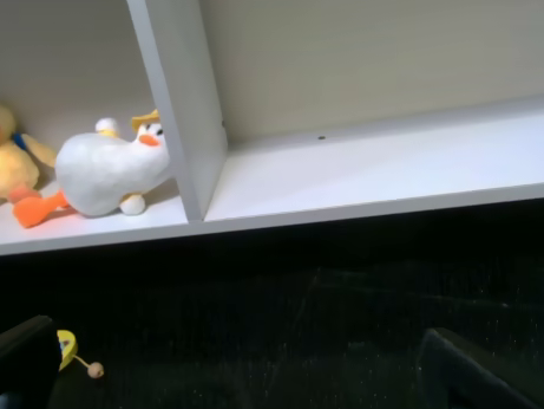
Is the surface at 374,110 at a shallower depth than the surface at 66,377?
no
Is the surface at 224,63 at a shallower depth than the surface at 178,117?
no
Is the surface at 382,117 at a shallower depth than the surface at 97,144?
no
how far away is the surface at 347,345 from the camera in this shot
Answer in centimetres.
29.7
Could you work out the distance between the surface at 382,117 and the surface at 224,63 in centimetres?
20.3
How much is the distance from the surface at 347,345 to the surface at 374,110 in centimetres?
29.7
